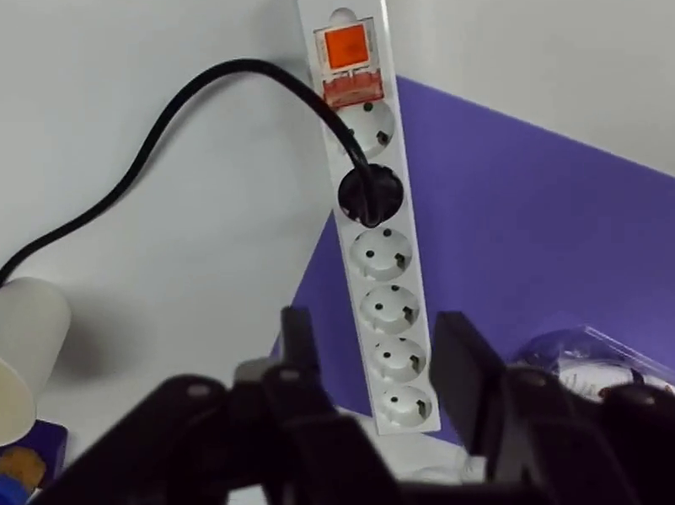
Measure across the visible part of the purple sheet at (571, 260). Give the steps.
True size: about 13.7 cm
Edge pixels: (545, 331), (611, 155)
Apparent size = sqrt((611 - 545)^2 + (331 - 155)^2) = 188 px
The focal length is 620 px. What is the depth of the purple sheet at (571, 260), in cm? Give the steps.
Depth = focal length * true size / apparent size = 620 * 13.7 / 188 = 45.2 cm
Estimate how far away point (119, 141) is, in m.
0.425
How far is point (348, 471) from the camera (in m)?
0.090
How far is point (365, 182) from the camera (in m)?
0.312
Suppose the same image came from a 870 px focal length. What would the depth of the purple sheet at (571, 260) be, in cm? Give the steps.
Depth = focal length * true size / apparent size = 870 * 13.7 / 188 = 63.4 cm
